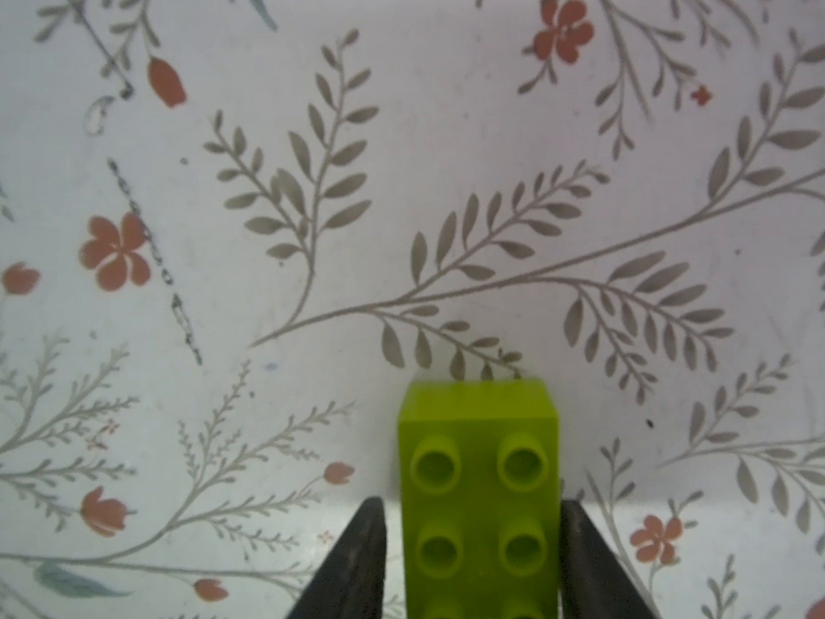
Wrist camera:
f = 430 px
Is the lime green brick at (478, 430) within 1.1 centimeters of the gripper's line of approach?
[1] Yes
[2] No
2
